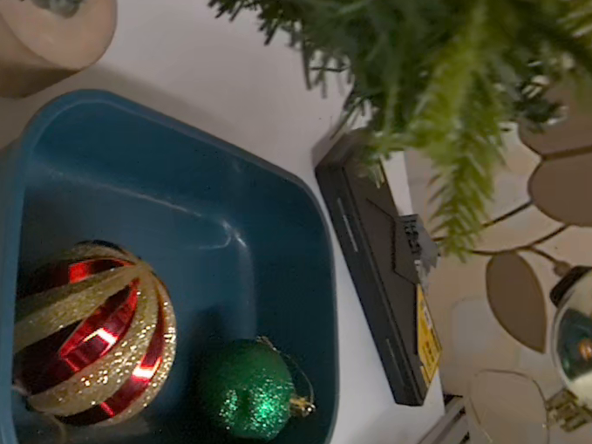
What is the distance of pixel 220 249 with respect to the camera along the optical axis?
15.70 inches

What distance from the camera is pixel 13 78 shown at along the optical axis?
0.806 feet

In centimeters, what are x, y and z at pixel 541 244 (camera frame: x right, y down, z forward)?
(26.0, 2.3, 73.0)

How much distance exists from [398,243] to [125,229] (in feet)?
1.114

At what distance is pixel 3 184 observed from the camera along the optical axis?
204mm

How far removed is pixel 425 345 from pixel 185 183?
1.191 ft

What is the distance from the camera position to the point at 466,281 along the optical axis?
772mm

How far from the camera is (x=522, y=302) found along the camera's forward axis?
0.746 metres

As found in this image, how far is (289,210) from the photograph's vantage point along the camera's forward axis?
395mm

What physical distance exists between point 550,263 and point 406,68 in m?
0.665

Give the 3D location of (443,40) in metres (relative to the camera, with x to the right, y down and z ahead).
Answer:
(0.024, -0.030, 0.112)

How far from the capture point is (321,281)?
39.9 centimetres

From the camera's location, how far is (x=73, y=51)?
246mm

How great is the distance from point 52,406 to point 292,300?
207 mm

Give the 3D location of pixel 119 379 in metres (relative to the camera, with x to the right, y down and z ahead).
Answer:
(-0.071, 0.059, 0.224)

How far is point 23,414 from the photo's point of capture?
242 millimetres

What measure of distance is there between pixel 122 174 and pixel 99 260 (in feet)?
0.302

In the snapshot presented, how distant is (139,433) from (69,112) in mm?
174
